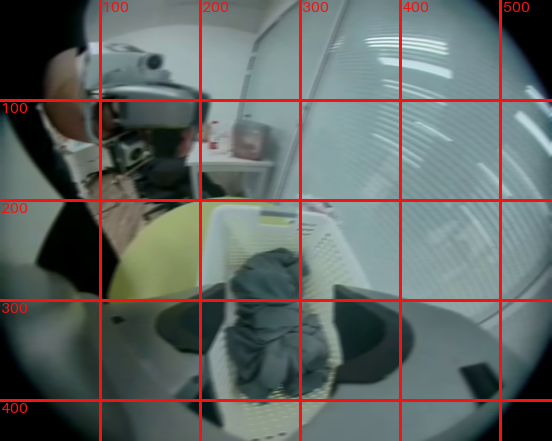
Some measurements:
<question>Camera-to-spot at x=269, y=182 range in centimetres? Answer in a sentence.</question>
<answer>The estimated depth of the spot at x=269, y=182 from the camera is 104.8 cm.</answer>
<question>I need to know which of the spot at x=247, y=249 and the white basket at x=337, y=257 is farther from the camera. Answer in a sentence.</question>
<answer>As for the spot at x=247, y=249 and the white basket at x=337, y=257, the farther away is the spot at x=247, y=249.</answer>
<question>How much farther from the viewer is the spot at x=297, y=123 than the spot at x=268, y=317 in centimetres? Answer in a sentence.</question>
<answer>The depth gap between the spot at x=268, y=317 and the farther spot at x=297, y=123 is 41.9 cm.</answer>
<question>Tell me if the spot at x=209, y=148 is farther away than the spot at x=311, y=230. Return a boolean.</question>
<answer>True</answer>
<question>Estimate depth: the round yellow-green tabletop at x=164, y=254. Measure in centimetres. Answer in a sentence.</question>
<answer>The camera sees the round yellow-green tabletop at x=164, y=254 at a depth of 30.5 cm.</answer>
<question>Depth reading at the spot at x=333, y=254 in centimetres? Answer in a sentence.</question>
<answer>The spot at x=333, y=254 appears at a camera distance of 26.8 cm.</answer>
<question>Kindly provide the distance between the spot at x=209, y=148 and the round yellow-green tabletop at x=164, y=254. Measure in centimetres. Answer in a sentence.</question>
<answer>A straight line from the spot at x=209, y=148 to the round yellow-green tabletop at x=164, y=254 would be 86.2 cm long.</answer>
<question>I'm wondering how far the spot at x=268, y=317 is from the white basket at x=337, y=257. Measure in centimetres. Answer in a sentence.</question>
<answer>The straight-line distance between the white basket at x=337, y=257 and the spot at x=268, y=317 is 18.2 cm.</answer>
